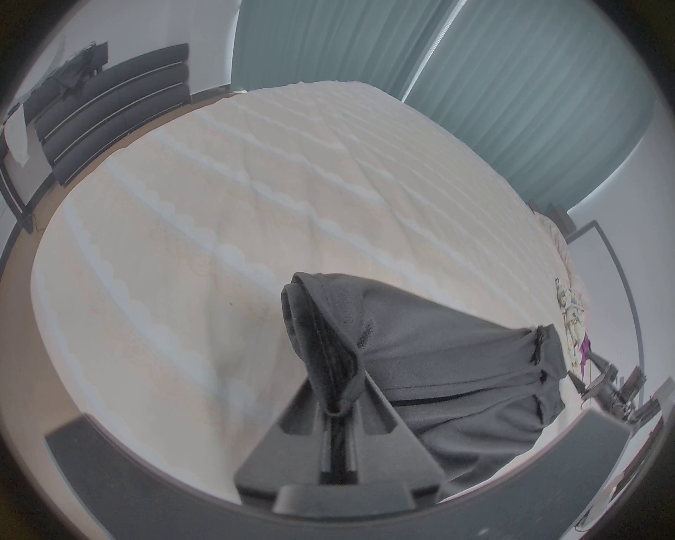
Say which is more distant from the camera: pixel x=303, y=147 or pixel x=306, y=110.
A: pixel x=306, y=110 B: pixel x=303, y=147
A
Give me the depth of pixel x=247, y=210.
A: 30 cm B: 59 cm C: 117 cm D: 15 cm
D
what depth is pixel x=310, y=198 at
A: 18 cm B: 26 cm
A
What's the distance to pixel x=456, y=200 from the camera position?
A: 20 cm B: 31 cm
B
